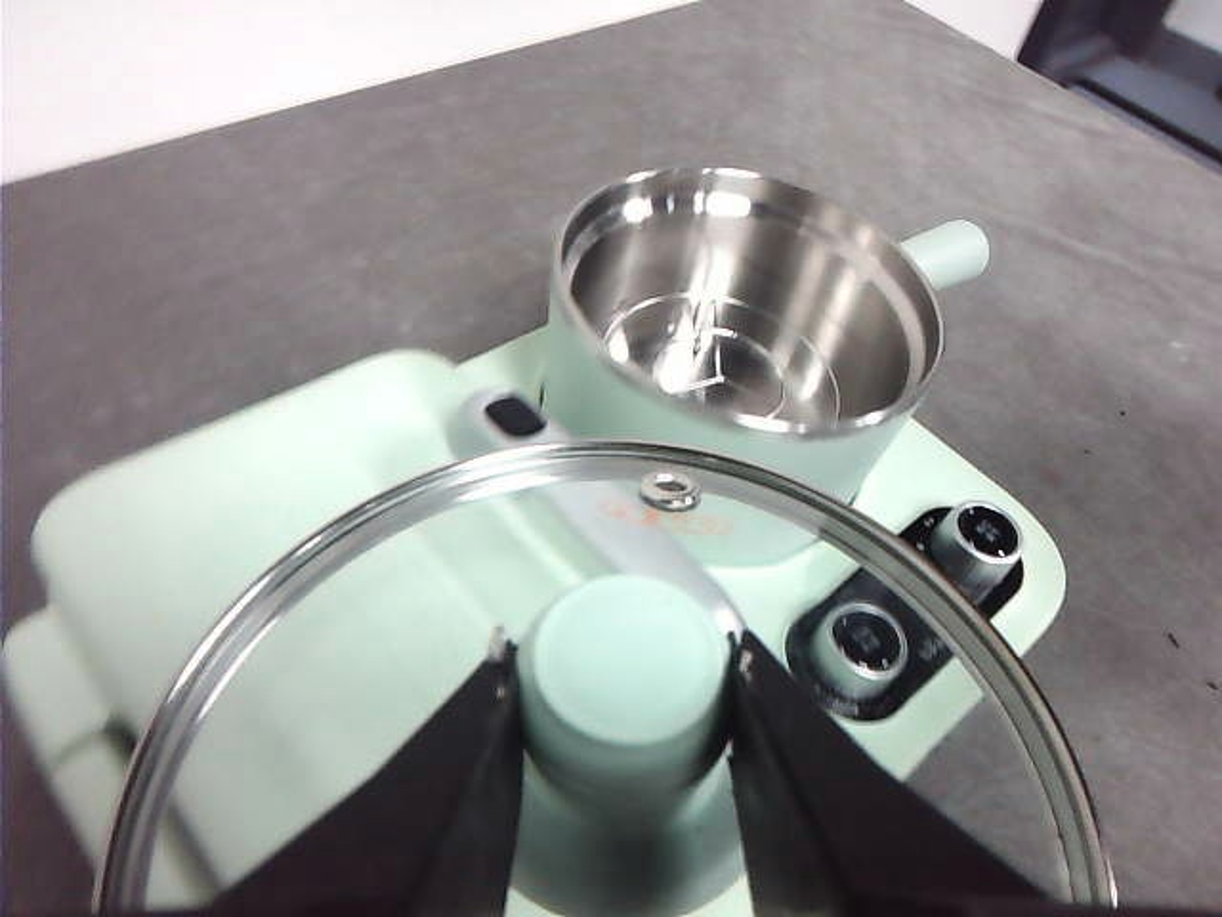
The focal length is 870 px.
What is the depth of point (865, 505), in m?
0.390
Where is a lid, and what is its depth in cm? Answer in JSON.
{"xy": [499, 677], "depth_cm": 10.7}
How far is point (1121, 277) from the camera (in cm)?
64.9
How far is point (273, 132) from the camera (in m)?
0.591
